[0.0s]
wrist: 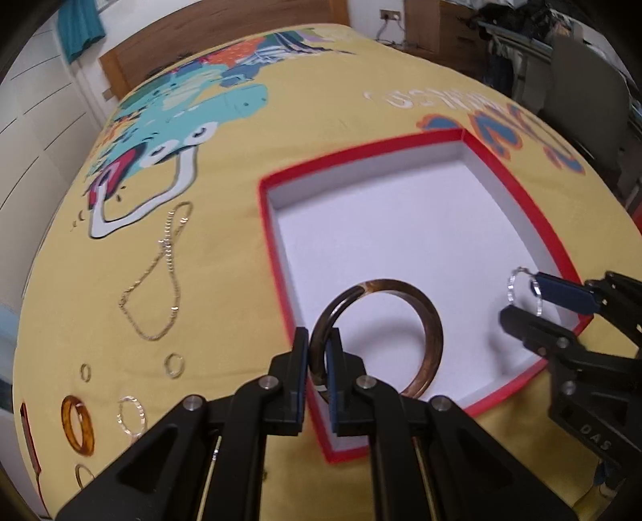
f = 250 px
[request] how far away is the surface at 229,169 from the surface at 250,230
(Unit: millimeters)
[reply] 106 millimeters
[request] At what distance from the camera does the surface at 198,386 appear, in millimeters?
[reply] 152 millimeters
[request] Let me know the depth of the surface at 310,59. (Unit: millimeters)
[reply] 564 millimeters
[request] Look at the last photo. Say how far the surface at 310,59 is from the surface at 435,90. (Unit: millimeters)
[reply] 456 millimeters
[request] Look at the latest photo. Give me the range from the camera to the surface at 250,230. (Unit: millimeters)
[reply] 207 millimeters
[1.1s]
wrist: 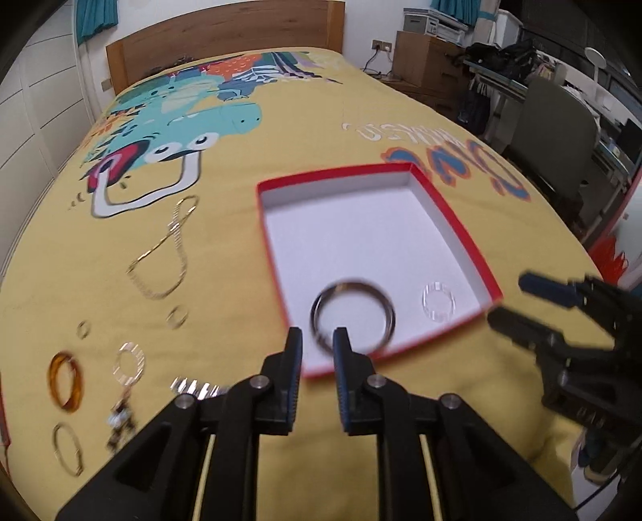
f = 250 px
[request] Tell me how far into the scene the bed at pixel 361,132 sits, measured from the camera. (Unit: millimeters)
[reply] 423 millimeters
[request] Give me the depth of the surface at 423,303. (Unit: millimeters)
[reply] 225 millimeters
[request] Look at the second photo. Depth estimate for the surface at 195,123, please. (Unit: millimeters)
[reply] 470 millimeters
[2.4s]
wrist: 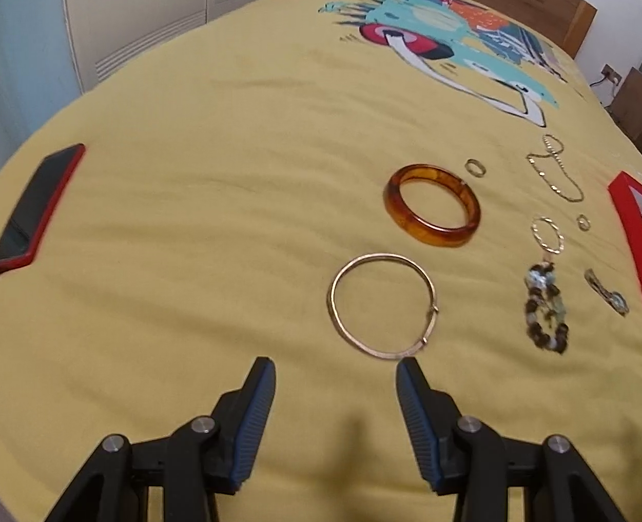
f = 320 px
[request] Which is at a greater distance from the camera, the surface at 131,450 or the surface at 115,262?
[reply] the surface at 115,262
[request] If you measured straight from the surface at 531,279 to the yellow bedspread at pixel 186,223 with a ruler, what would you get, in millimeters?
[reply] 259 millimeters
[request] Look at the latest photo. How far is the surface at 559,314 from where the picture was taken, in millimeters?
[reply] 192 millimeters
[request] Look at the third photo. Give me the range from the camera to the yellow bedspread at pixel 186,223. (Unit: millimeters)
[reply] 203 millimeters
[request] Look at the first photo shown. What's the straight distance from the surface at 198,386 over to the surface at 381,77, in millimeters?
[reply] 605 millimeters
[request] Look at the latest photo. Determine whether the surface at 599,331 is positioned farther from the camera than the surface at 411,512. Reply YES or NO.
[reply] YES
